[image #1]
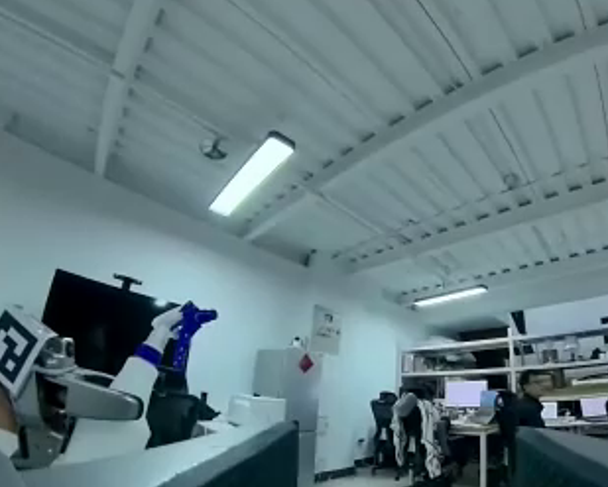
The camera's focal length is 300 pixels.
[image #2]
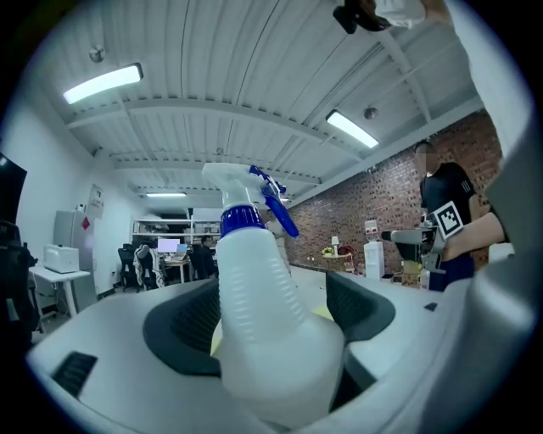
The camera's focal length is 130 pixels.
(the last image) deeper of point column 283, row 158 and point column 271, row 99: point column 283, row 158
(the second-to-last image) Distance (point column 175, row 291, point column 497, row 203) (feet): 11.3
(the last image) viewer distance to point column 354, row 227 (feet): 9.4
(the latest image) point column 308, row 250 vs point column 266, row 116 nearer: point column 266, row 116
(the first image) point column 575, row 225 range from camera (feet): 7.7
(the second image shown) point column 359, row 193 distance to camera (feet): 9.1
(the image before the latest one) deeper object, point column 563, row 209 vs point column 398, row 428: point column 398, row 428
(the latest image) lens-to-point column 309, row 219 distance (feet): 14.3
